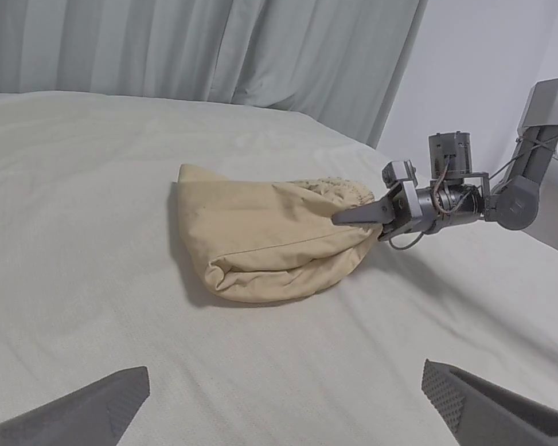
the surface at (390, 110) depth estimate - 2.1 m.
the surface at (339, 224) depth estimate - 0.4 m.
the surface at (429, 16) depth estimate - 1.7 m.
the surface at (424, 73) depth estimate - 1.8 m.
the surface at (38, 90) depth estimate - 0.8 m.
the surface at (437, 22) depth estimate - 1.7 m.
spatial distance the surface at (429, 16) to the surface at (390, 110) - 0.7 m.
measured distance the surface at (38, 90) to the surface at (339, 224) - 1.1 m.
